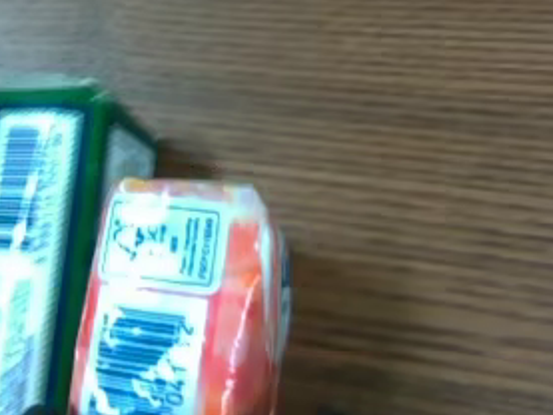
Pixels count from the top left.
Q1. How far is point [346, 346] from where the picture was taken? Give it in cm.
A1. 13.8 centimeters

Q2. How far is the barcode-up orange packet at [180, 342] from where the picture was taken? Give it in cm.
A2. 8.8 centimeters

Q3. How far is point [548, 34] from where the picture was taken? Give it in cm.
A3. 14.6 centimeters

